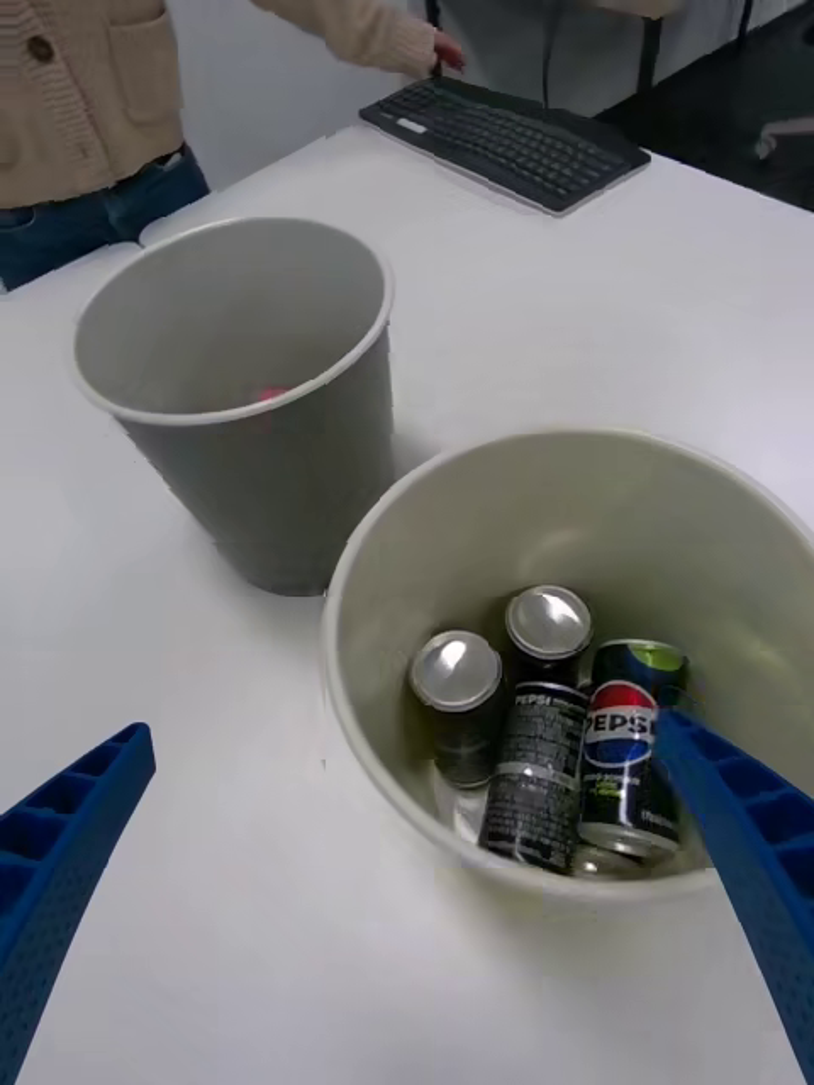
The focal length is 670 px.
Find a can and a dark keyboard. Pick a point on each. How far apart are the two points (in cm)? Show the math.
Can: pixel (533, 804), depth: about 34.4 cm
Dark keyboard: pixel (551, 160), depth: about 87.9 cm
Offset in the image plane: about 66.3 cm
Depth offset = 87.9 - 34.4 = 53.5 cm
Straight-line distance = sqrt(offset in the image plane^2 + depth offset^2) = sqrt(66.3^2 + 53.5^2) = 85.2 cm
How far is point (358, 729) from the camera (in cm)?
25.0
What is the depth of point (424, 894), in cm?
41.6
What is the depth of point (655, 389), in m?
0.64
